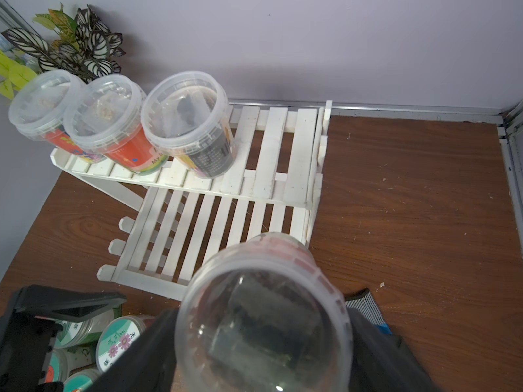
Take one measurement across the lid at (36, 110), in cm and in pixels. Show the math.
Actual span ≈ 6.9 cm
Edges: (22, 133), (63, 70)
Apparent span = √((63 - 22)² + (133 - 70)²) = 75 px
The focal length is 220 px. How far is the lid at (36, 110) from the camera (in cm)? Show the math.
Distance from the camera = focal length · actual span / apparent span = 220 · 6.9 / 75 = 20.2 cm
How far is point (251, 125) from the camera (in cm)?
24.4
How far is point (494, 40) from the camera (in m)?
0.37
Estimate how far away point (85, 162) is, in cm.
25.6
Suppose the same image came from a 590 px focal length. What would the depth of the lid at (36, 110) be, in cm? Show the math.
Distance from the camera = focal length · actual span / apparent span = 590 · 6.9 / 75 = 54.3 cm
